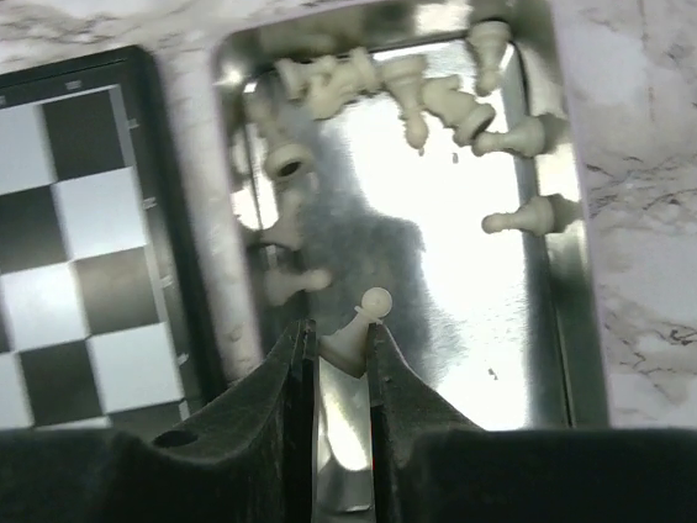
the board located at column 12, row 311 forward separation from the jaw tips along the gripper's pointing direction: 4.3 centimetres
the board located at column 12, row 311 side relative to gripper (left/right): Left
